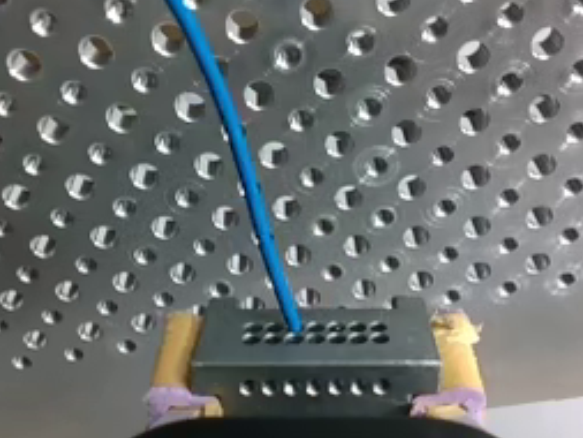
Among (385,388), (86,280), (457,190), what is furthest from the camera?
(86,280)

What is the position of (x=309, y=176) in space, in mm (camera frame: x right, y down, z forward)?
(6, -13, 215)

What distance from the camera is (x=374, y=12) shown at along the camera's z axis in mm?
182

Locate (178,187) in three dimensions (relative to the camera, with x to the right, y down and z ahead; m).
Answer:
(-0.035, -0.010, 0.214)

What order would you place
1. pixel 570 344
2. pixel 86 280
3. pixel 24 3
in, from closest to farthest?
pixel 24 3 < pixel 86 280 < pixel 570 344

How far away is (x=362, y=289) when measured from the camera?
0.799ft

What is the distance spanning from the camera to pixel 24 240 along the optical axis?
0.740ft

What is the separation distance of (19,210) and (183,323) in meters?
0.119

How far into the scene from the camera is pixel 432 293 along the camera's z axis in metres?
0.242

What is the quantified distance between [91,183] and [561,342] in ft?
0.585

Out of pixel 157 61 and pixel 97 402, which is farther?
pixel 97 402

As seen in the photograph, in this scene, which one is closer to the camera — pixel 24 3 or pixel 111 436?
pixel 24 3

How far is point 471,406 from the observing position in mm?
111

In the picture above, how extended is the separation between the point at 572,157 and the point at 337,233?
7.6 cm

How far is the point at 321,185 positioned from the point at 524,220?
0.068m

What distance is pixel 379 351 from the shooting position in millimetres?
110

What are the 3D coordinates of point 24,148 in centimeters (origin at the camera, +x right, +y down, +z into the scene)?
(-7.8, -2.0, 20.5)

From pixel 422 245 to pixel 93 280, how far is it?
0.366 ft

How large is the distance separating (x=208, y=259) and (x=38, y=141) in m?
0.064

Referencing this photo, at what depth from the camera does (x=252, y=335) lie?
11.5cm

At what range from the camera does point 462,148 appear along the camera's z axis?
0.207 meters

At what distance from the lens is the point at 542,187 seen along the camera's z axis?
0.216 meters
